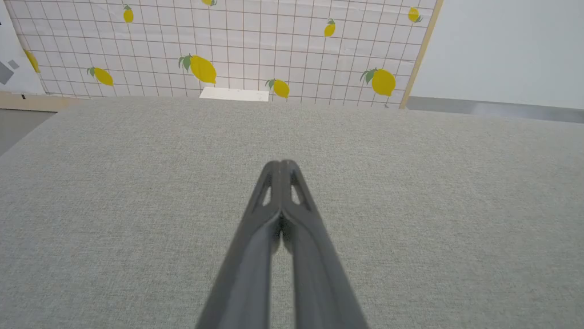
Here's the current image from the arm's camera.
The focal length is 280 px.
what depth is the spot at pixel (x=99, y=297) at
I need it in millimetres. I'd say 180 mm.
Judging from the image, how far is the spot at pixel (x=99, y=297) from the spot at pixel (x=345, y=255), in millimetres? Around 179 mm.
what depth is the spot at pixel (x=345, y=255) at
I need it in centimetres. Estimated at 22.4 cm.
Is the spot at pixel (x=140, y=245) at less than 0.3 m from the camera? yes
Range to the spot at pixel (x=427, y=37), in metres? Close to 0.843 m.
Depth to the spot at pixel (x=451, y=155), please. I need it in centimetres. Approximately 34.5 cm.
